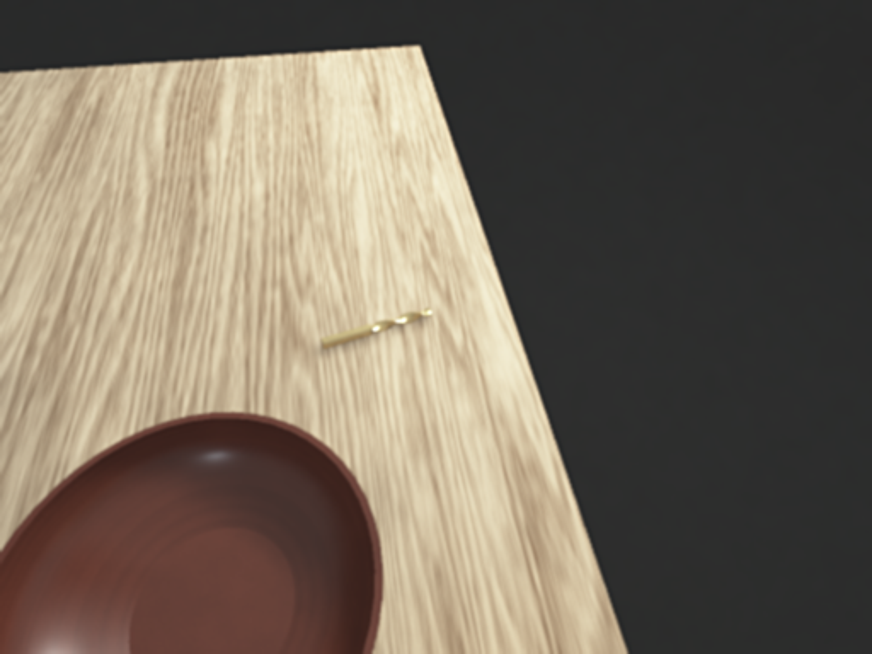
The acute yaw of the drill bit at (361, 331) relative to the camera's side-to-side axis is 22 deg.
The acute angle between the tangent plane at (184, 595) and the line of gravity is 90 deg.
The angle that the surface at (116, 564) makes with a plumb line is 61 deg.
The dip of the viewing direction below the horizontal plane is 53 deg.
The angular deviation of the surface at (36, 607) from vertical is 42 deg.
